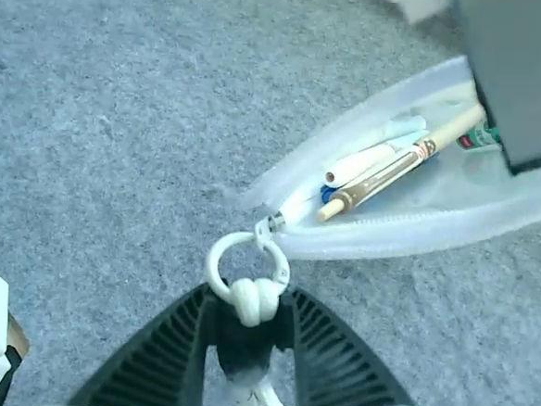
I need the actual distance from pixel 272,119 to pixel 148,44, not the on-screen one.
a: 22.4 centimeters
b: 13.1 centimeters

b: 13.1 centimeters

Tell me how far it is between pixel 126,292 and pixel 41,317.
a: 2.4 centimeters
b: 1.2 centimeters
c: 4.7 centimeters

c: 4.7 centimeters

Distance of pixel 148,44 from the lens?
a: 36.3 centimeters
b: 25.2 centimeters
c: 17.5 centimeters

a: 36.3 centimeters

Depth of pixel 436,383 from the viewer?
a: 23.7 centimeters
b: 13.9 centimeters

a: 23.7 centimeters

